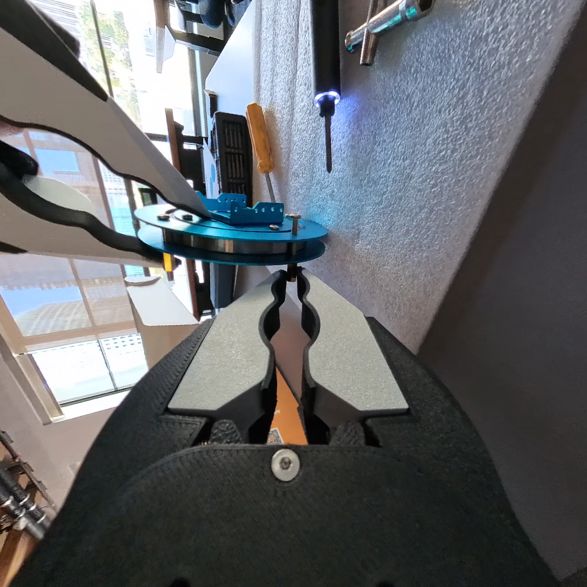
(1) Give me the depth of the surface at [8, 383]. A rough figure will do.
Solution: 119 inches
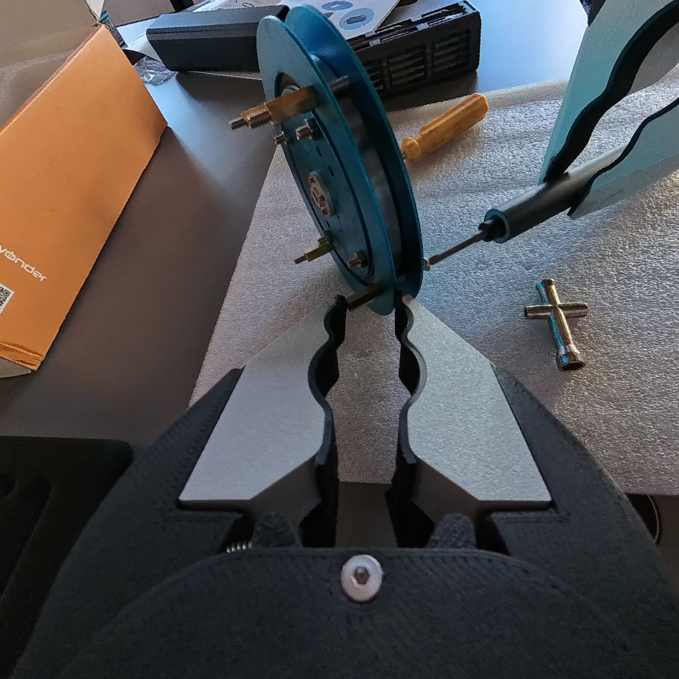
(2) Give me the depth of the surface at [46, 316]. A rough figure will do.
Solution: 10 inches
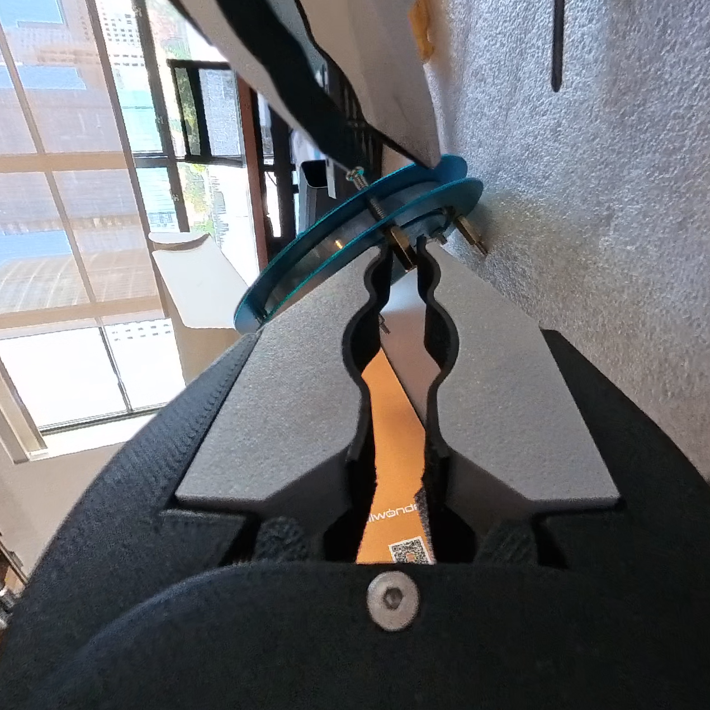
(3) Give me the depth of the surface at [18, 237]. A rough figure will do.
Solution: 134 inches
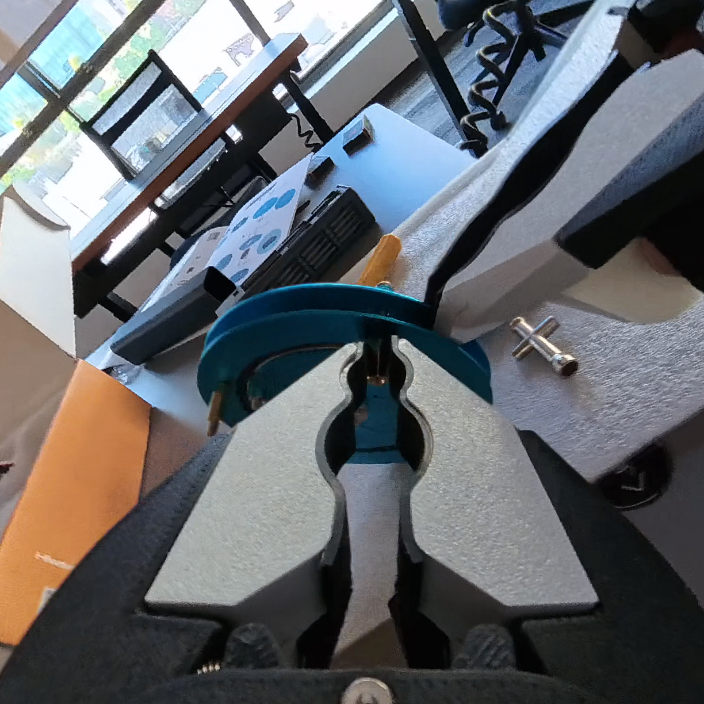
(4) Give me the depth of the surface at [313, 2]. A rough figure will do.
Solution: 123 inches
